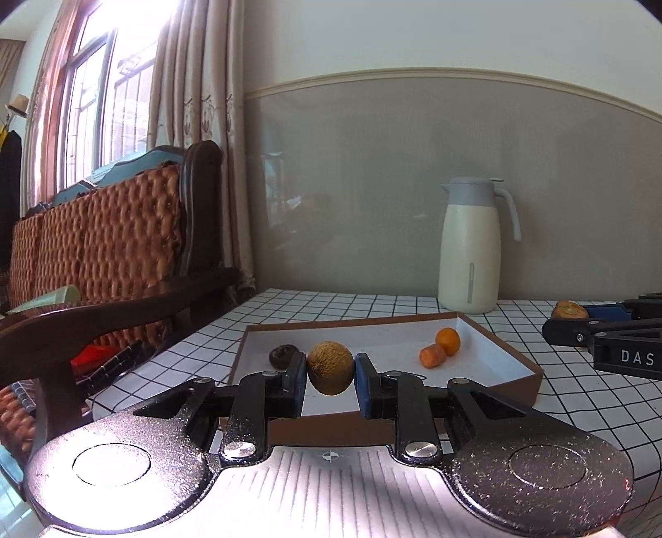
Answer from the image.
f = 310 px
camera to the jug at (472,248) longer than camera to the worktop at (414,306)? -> No
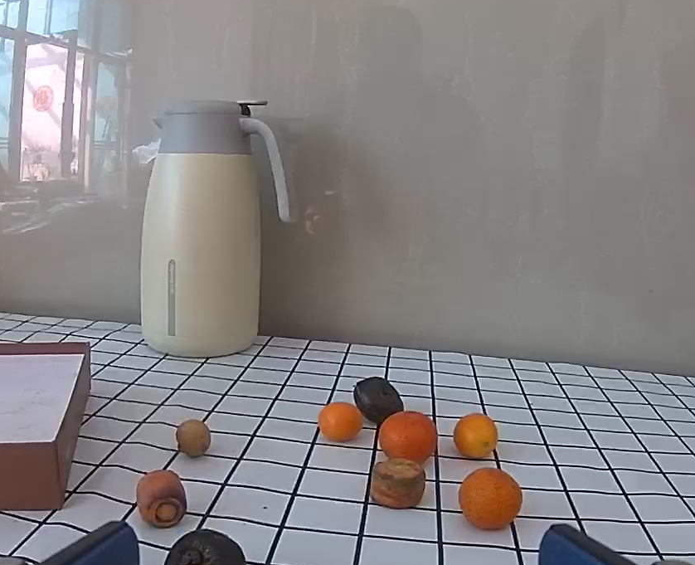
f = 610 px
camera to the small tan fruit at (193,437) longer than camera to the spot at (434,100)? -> No
